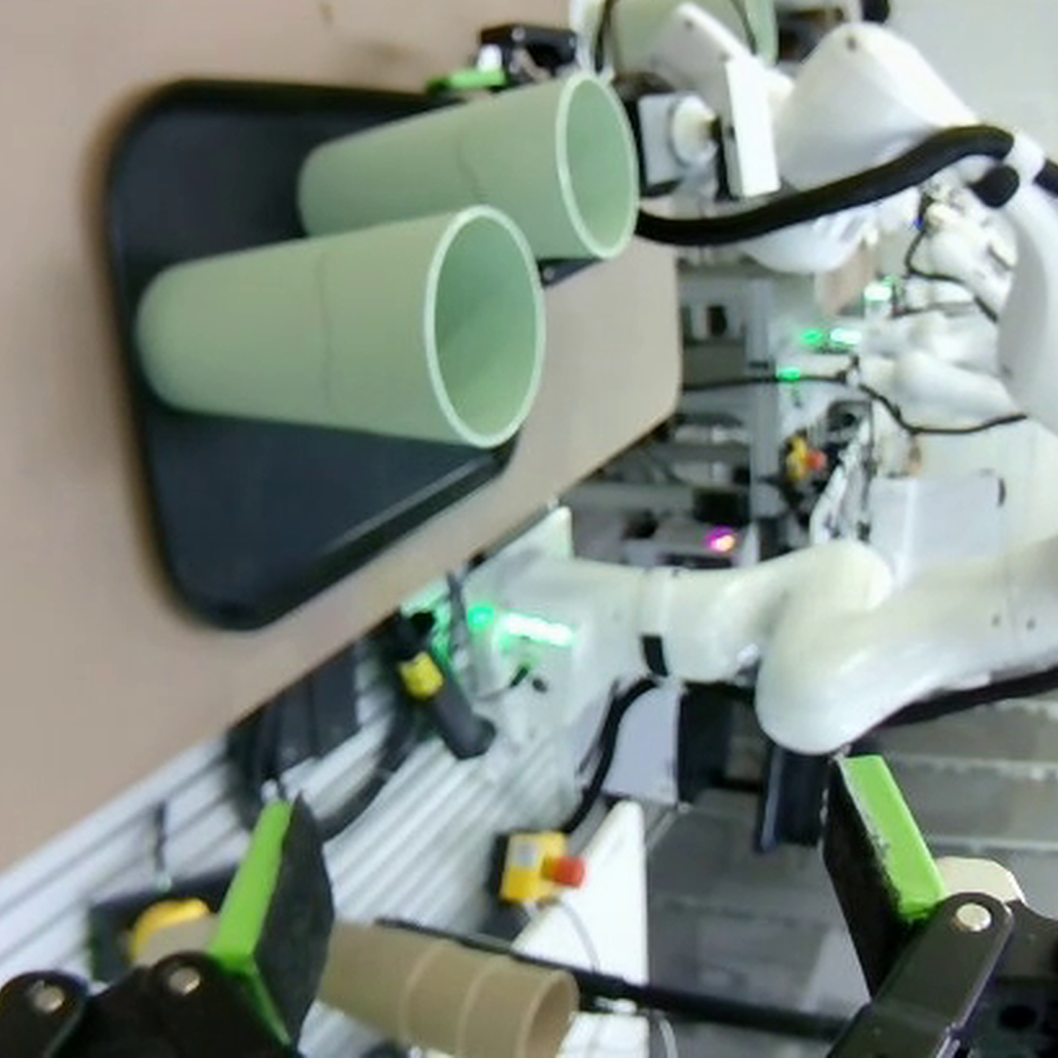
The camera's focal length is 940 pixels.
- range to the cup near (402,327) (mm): 306
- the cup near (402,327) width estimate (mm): 72
